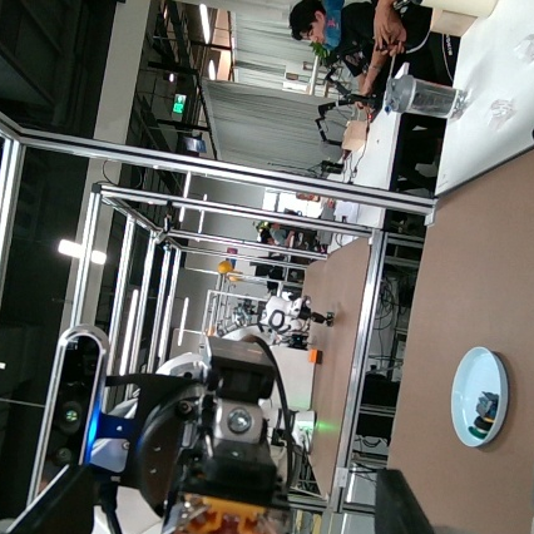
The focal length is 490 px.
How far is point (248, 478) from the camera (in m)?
0.238
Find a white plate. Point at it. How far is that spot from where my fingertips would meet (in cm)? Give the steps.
Where the fingertips would meet: pixel (238, 479), depth: about 16.4 cm
White plate: pixel (480, 372), depth: about 91.0 cm
Forward = object depth - fingertip depth = 91.0 - 16.4 = 74.6 cm
Right of the fingertips: about 40.7 cm
Down from the fingertips: about 7.2 cm
Total distance = sqrt(forward^2 + right^2 + down^2) = sqrt(74.6^2 + 40.7^2 + 7.2^2) = 85.3 cm
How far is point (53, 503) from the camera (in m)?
0.124
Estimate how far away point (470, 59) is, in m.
1.273
